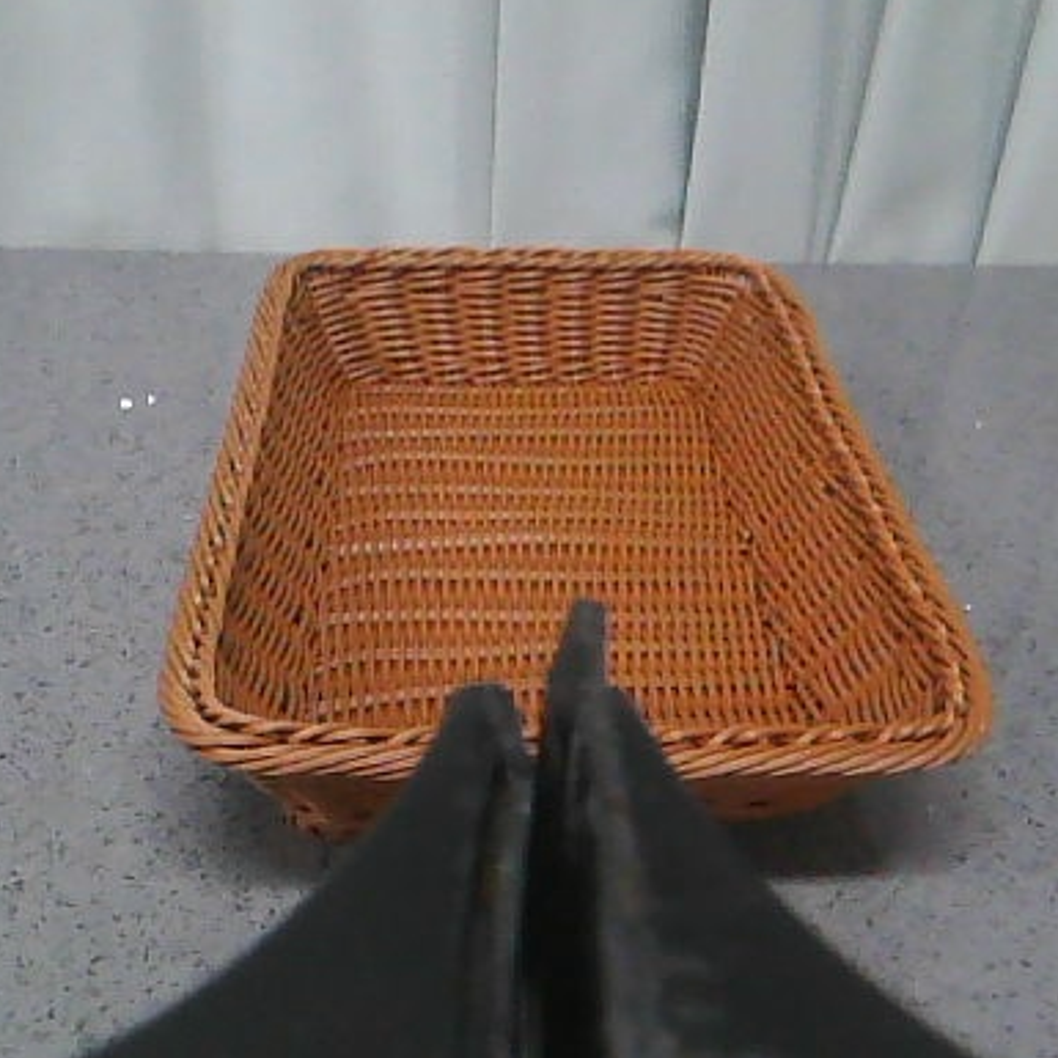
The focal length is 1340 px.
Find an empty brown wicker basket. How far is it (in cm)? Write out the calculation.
Pixel: (234, 457)
Edges: (191, 552), (908, 517)
Apparent size = sqrt((908 - 191)**2 + (552 - 517)**2) = 718 px
Actual size ~ 24.6 cm
Depth = focal length * actual size / apparent size = 1340 * 24.6 / 718 = 45.9 cm
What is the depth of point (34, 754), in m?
0.449
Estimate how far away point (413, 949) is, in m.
0.071
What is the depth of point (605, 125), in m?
0.772
